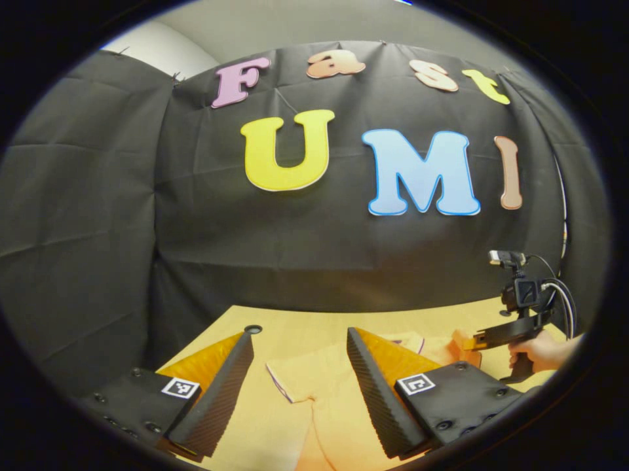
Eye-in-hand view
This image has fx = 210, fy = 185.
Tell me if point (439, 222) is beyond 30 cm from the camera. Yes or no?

Yes

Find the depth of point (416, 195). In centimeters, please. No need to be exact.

62 cm

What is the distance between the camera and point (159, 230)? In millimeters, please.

798 mm

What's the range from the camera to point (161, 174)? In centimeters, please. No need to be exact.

80 cm

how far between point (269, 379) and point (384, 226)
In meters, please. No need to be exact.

0.59 m

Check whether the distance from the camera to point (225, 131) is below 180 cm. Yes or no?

Yes

